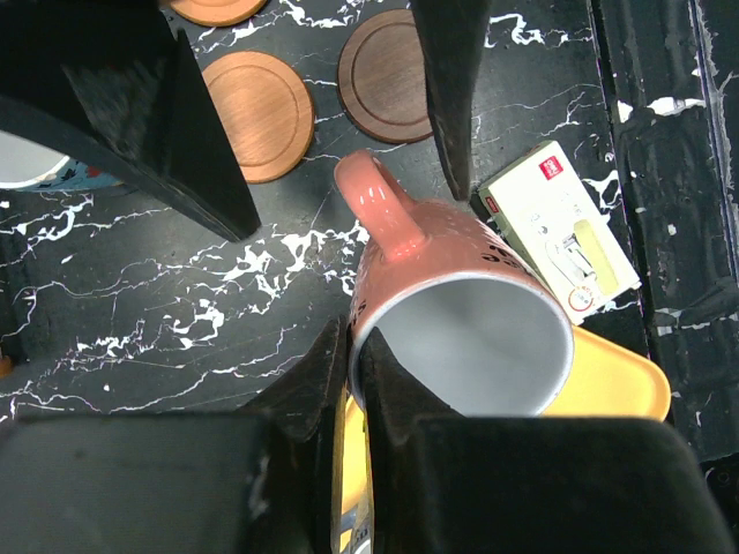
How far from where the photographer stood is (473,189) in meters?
0.329

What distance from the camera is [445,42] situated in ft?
0.293

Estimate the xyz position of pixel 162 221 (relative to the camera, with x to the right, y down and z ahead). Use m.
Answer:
(-0.146, -0.043, 0.332)

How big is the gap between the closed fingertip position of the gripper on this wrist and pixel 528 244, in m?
0.190

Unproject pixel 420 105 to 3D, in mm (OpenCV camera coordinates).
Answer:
(42, -122, 315)

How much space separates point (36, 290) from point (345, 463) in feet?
0.886

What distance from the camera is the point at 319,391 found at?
0.296 feet

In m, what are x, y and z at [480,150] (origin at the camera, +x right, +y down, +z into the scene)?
(0.086, -0.093, 0.325)

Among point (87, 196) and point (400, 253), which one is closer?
point (400, 253)

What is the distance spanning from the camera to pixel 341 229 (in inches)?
13.07

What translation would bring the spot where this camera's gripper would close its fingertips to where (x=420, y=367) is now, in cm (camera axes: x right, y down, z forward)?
(2.5, 1.6, 2.9)

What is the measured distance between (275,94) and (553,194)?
0.201 metres

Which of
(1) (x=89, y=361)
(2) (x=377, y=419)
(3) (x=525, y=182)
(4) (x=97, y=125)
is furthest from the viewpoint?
(1) (x=89, y=361)

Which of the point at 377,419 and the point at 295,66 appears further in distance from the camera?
the point at 295,66

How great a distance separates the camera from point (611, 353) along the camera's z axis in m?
0.337

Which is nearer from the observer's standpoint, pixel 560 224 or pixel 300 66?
pixel 560 224

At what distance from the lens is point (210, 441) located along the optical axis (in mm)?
33

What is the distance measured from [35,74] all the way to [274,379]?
0.278 meters

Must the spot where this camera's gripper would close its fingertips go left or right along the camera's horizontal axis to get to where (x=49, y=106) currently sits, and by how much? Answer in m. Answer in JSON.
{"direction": "left", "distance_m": 0.065}

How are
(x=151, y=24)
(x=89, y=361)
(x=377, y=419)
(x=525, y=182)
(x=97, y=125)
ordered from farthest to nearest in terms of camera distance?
1. (x=89, y=361)
2. (x=525, y=182)
3. (x=151, y=24)
4. (x=97, y=125)
5. (x=377, y=419)

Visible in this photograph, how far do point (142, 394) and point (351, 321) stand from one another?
27.9cm

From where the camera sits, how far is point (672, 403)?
350 millimetres

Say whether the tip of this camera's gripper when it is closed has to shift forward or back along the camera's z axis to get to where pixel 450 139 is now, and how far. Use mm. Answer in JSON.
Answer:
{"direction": "back", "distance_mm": 35}

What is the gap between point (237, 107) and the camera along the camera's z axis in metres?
0.316

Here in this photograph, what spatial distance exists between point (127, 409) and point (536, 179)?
0.343 m

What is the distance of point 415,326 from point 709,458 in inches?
13.10

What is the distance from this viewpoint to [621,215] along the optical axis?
13.02 inches
